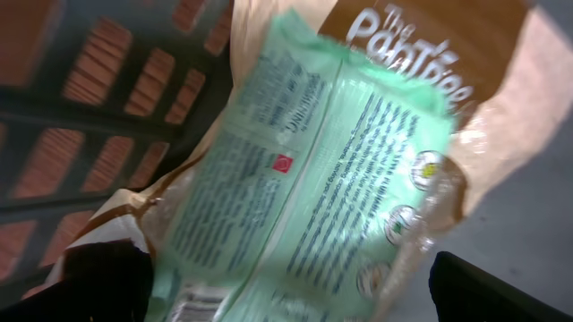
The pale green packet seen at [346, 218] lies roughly 2.6cm from the fingertips.
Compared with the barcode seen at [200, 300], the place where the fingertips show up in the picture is higher.
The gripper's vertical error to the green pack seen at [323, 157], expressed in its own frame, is 3.5cm up.
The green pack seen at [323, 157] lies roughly 3.8cm from the fingertips.
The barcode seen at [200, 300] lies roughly 2.8cm from the fingertips.
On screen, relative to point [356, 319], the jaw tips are higher.
